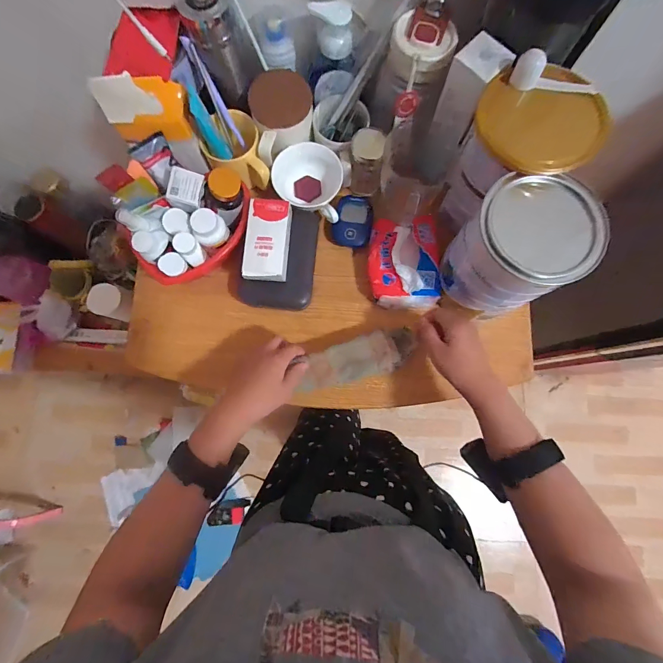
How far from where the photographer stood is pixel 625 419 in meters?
1.264

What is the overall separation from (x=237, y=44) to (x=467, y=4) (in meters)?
0.287

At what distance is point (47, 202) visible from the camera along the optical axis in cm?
79.4

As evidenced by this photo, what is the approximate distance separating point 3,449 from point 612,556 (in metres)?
1.688

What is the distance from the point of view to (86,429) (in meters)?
1.267

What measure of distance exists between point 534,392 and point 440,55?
121.5 centimetres

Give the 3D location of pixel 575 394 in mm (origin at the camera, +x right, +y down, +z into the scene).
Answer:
(893, 231, 1277)

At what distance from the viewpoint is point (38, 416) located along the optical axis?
122.8cm

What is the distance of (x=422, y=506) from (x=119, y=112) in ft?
1.944

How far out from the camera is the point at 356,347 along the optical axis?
481mm

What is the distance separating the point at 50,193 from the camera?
31.13 inches

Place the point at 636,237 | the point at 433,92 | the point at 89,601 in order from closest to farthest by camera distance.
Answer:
1. the point at 89,601
2. the point at 433,92
3. the point at 636,237

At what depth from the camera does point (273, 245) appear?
1.525 ft

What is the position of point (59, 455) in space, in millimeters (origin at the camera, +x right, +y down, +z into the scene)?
(-964, 440, 1236)

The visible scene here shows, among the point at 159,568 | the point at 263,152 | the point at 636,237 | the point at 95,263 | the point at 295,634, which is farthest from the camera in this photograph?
the point at 95,263

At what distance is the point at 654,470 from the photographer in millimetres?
1249

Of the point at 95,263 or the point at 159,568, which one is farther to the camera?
the point at 95,263

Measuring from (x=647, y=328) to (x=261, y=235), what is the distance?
763mm

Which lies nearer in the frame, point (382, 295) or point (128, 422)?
point (382, 295)

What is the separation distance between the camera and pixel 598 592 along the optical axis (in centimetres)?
28.5

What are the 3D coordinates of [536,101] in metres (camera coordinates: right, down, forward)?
(0.224, -0.251, 0.380)

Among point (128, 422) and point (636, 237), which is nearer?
point (636, 237)

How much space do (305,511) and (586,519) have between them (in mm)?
268
